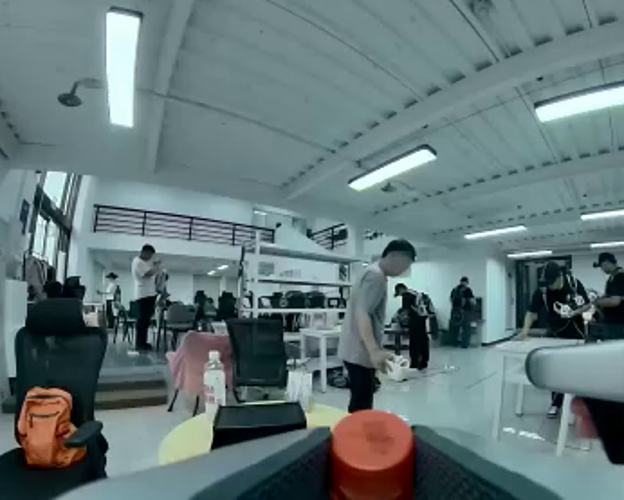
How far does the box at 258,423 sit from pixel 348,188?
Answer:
391 centimeters
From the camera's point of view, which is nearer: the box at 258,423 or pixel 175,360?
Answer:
The box at 258,423
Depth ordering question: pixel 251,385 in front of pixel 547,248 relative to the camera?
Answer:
Yes
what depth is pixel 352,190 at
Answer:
424 centimeters
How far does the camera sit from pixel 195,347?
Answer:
219 centimeters
